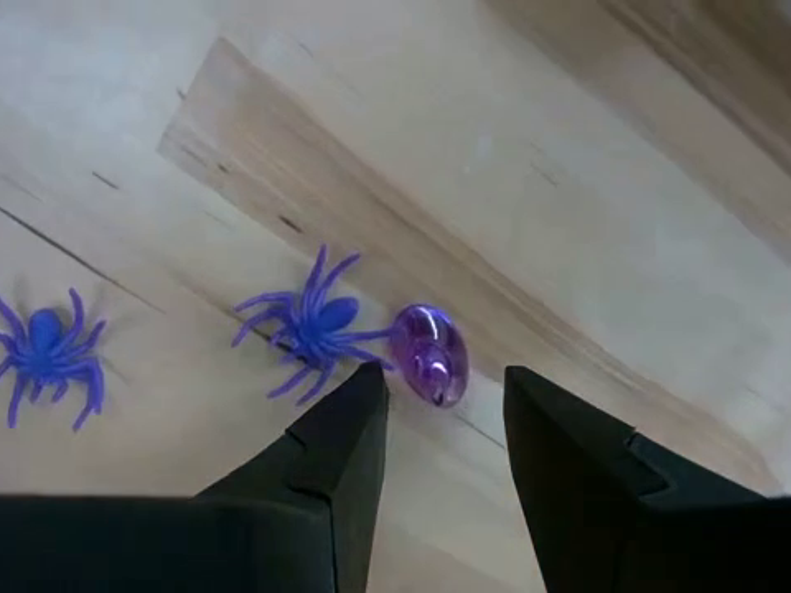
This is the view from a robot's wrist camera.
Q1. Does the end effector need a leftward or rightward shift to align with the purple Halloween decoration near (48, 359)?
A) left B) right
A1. A

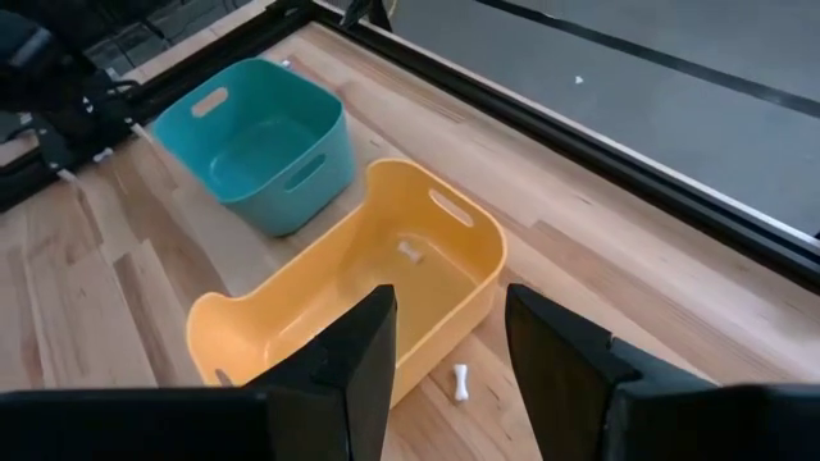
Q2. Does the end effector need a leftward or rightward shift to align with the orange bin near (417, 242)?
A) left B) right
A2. A

